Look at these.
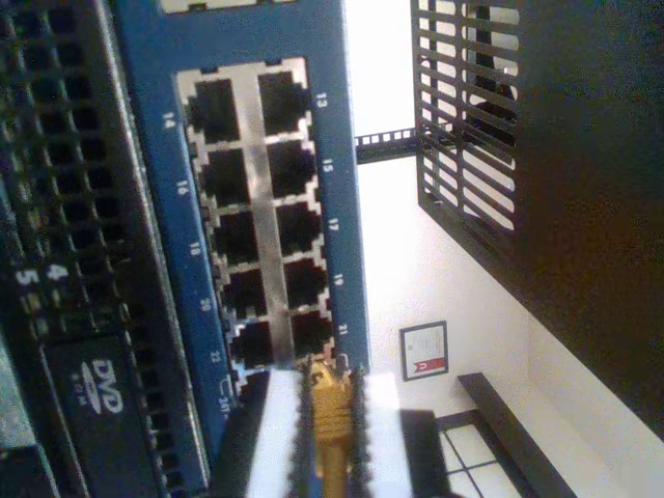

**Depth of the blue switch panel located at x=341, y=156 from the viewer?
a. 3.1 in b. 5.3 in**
b

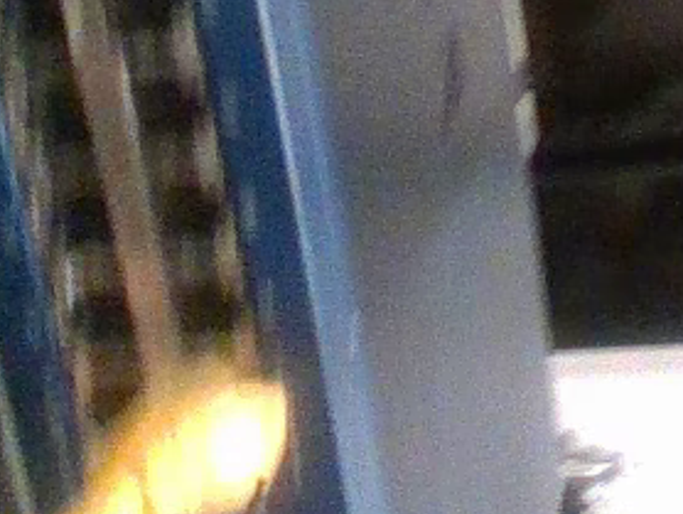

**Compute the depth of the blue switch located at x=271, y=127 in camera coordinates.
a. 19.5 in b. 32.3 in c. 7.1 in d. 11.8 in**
c

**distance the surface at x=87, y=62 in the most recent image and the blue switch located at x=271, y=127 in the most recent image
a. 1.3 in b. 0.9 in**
b

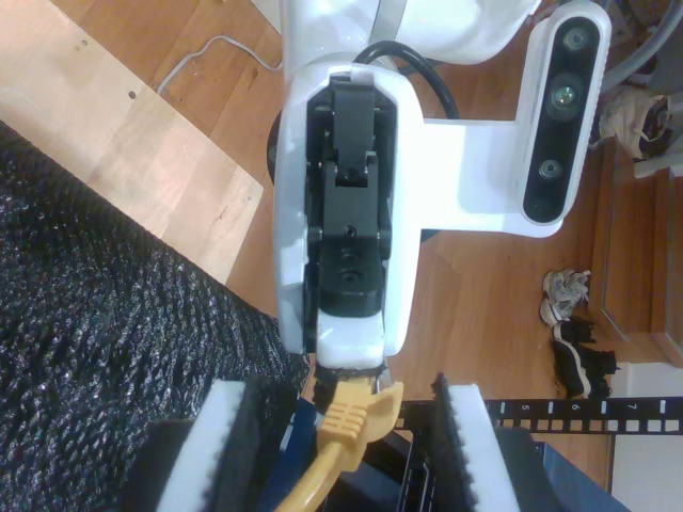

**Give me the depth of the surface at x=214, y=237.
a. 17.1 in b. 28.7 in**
b

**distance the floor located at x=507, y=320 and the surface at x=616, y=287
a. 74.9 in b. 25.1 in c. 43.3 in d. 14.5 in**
c

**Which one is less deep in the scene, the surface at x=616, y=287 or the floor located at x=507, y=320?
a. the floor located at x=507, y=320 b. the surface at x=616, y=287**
a

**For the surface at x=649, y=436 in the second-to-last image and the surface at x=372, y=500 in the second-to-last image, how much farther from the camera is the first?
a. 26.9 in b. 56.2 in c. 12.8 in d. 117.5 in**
d

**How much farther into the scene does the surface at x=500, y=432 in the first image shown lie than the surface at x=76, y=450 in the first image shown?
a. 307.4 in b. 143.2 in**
b

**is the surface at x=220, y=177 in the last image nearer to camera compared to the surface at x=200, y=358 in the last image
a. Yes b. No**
b

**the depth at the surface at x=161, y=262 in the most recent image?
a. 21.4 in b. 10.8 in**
a

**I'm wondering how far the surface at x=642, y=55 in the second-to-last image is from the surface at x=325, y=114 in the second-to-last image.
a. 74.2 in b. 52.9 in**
b

